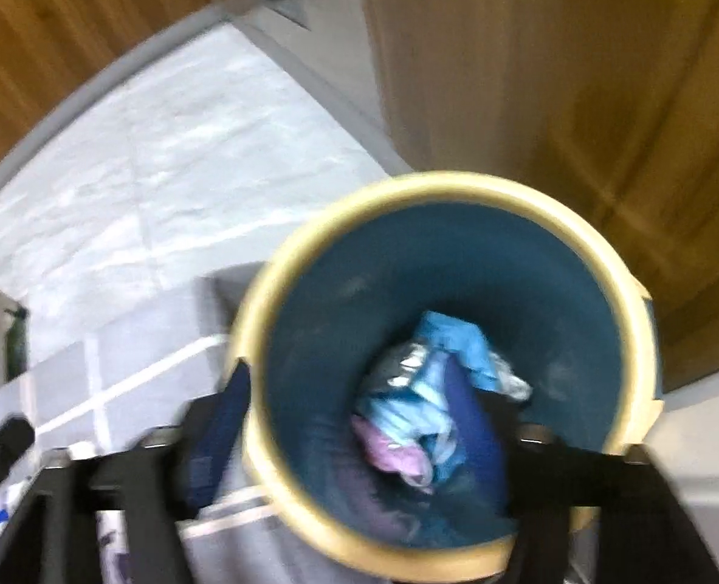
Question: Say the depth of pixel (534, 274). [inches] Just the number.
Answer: 10.8

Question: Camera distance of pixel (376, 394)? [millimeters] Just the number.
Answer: 372

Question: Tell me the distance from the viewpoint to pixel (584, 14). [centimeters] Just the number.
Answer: 12.7

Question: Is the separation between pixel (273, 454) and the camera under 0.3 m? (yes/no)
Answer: yes

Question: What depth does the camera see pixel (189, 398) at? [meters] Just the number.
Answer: 0.251

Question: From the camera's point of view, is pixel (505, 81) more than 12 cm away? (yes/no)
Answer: yes

